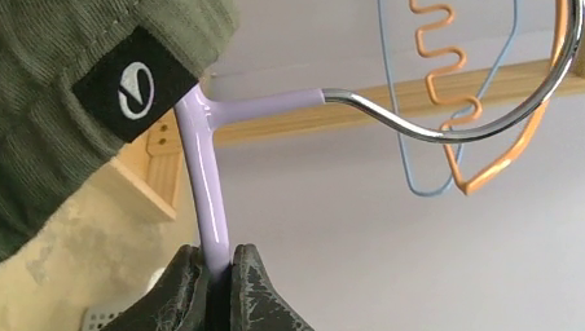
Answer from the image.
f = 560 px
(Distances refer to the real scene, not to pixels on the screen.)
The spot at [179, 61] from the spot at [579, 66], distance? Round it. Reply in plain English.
Around 25 inches.
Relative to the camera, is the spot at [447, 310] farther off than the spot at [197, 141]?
yes
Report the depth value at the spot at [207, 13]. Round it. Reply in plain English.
The depth is 5 inches.
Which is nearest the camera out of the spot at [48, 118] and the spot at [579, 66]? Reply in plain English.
That's the spot at [48, 118].
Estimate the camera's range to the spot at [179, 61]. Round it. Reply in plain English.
Approximately 5 inches.
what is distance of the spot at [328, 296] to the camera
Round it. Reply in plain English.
About 34 inches.
